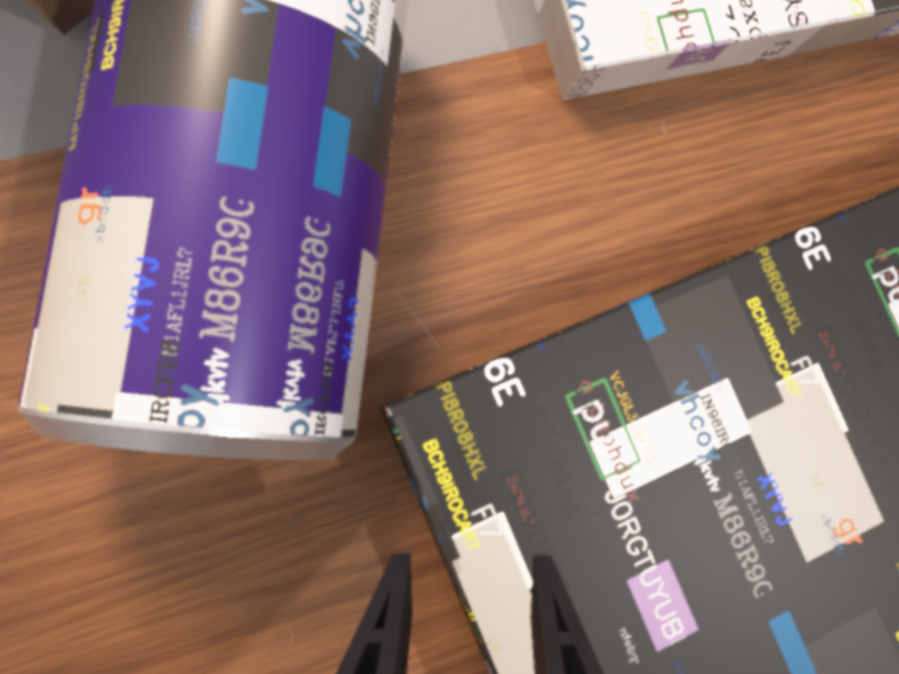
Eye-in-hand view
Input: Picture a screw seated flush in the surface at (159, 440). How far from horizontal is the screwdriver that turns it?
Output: around 45°
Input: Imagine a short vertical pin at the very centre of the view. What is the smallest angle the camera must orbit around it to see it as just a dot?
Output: around 9°
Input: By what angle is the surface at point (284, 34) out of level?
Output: around 17°
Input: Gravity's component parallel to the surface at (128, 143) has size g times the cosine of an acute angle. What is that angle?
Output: around 66°
